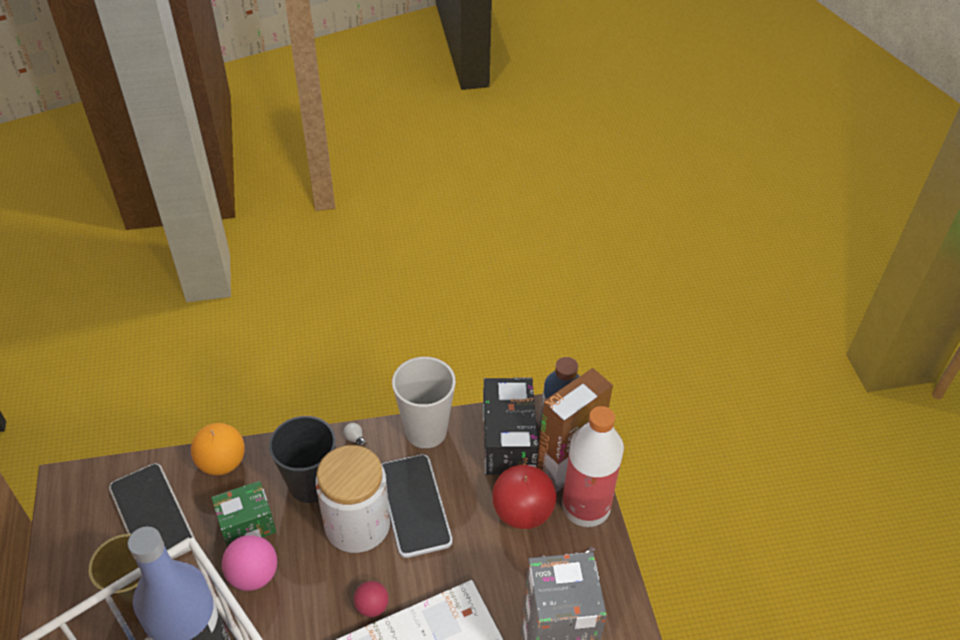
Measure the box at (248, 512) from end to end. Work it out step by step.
Actual span: about 6.4 cm
Edge pixels: (219, 523), (268, 506)
Span in the image = sqrt((268 - 219)^2 + (523 - 506)^2) = 52 px
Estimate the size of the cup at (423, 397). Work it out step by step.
Actual span: about 12.7 cm
Edge pixels: (423, 357), (423, 447)
Span in the image = 447 - 357 = 90 px
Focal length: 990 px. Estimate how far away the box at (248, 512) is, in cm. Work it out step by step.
Depth = focal length * actual span / span in the image = 990 * 6.4 / 52 = 121.8 cm
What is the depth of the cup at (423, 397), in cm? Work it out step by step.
Depth = focal length * actual span / span in the image = 990 * 12.7 / 90 = 139.7 cm
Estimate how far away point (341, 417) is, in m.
2.576
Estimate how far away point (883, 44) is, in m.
3.734
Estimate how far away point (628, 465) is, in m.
2.492
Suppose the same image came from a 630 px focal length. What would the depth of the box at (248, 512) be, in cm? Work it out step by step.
Depth = focal length * actual span / span in the image = 630 * 6.4 / 52 = 77.5 cm
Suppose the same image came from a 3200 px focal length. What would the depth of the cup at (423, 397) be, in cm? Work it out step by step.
Depth = focal length * actual span / span in the image = 3200 * 12.7 / 90 = 451.6 cm
